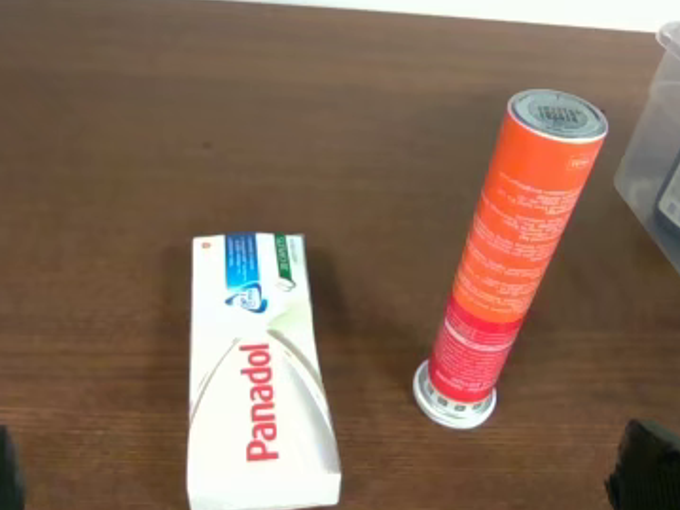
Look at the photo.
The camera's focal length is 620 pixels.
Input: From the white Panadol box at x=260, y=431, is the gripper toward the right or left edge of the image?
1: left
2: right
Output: 2
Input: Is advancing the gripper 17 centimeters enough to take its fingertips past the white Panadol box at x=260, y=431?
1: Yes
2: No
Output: 1
